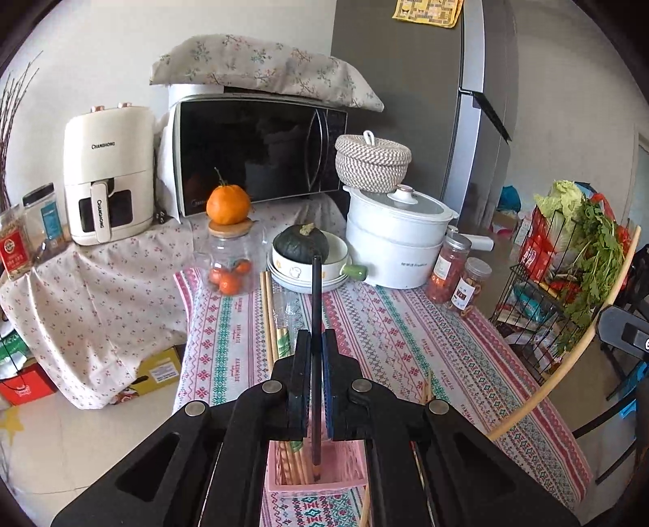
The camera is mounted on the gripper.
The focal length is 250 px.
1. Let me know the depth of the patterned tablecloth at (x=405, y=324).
44.3 centimeters
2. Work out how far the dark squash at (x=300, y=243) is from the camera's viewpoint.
45.8 centimeters
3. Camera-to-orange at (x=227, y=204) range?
39.9 centimeters
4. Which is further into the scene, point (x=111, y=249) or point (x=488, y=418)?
point (x=111, y=249)
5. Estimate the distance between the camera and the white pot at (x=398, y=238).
45.0 centimeters
